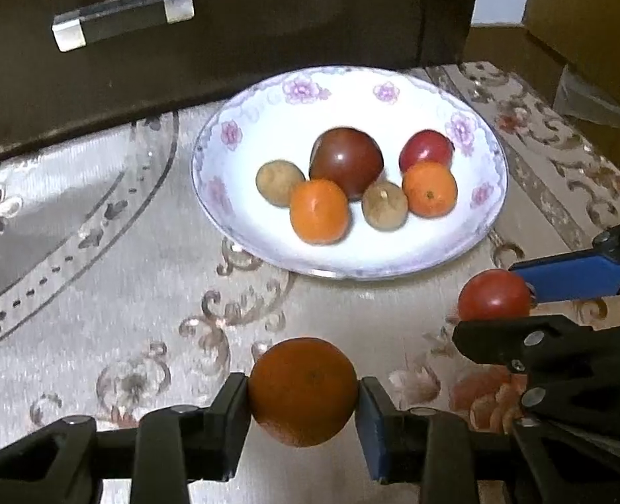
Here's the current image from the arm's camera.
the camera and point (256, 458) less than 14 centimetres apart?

Nope

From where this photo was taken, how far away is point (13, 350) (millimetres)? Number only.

229

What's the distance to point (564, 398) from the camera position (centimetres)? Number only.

11.3

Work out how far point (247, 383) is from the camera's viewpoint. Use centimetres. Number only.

14.1

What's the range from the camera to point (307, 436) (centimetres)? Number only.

13.6

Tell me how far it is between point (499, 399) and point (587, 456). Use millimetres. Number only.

148

